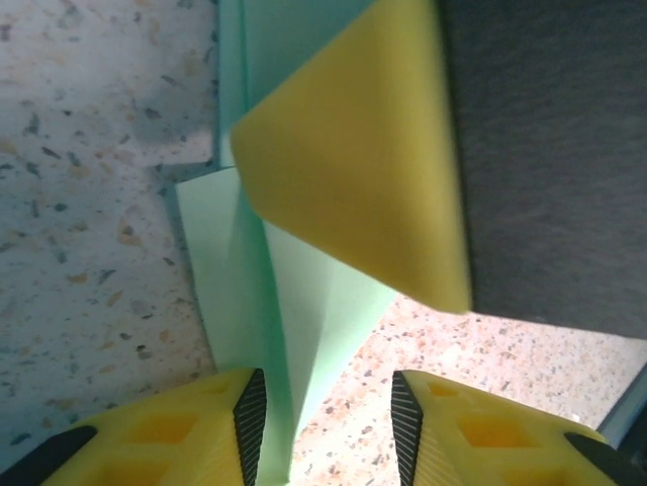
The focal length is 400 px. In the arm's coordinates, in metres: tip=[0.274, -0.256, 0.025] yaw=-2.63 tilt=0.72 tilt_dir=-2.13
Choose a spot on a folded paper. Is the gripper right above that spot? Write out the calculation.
Folded paper: at (253, 273)
Going straight down, the gripper lands at: (295, 364)
Offset right in the image ≈ -0.012 m
Offset up in the image ≈ 0.026 m
Image right, in the arm's axes = (cos(yaw), sin(yaw)) = (cos(-2.63), sin(-2.63)) = (-0.872, -0.490)
Image up, in the arm's axes = (-sin(yaw), cos(yaw)) = (0.490, -0.872)
Move = offset right · image right + offset up · image up = -0.012 · (-0.872, -0.490) + 0.026 · (0.490, -0.872) = (0.023, -0.017) m
Goal = tip + move = (0.274, -0.256) + (0.023, -0.017) = (0.297, -0.273) m
Distance to move = √(0.023² + (-0.017)²) = 0.029 m
Lined up (within 0.02 m)? 0.029 ≥ 0.02, so no
